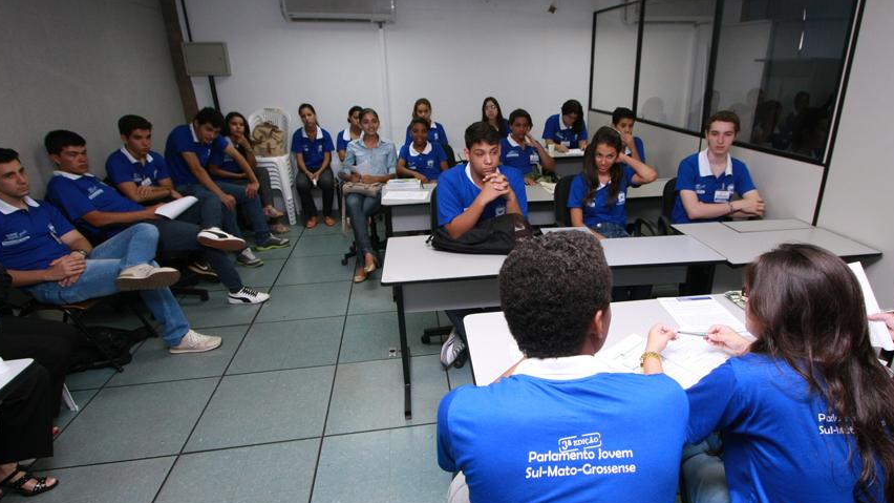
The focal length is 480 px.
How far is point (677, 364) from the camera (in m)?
1.426
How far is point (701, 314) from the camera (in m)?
1.767
